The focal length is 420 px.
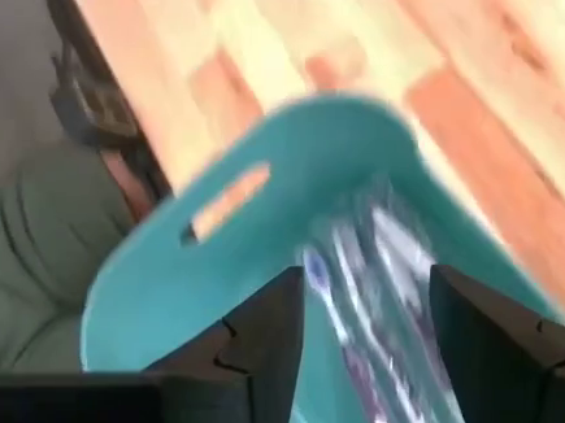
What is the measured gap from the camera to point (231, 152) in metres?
0.189

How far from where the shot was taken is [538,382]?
0.056 m

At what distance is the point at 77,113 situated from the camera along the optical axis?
311mm

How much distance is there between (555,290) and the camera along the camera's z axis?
23.3 centimetres

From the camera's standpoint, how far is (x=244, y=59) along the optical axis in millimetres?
331

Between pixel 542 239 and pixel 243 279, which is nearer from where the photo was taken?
pixel 542 239

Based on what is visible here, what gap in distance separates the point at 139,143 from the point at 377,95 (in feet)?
0.622

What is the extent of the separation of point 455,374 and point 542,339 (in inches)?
1.10

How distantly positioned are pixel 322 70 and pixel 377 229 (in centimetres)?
12.5

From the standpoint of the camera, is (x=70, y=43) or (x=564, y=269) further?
(x=70, y=43)

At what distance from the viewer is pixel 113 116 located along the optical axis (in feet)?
1.096

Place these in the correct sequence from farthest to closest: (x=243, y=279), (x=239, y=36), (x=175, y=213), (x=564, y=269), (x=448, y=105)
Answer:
(x=239, y=36) → (x=243, y=279) → (x=448, y=105) → (x=564, y=269) → (x=175, y=213)

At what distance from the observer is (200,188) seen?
0.197 m

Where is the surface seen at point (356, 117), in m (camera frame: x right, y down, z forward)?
(0.034, -0.042, 0.186)

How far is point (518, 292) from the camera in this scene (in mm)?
195

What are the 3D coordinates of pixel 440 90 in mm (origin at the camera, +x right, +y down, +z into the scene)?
(107, -82, 272)

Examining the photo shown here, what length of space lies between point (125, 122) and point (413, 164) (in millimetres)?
236

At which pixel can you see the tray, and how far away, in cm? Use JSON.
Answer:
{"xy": [157, 266], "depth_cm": 22.5}
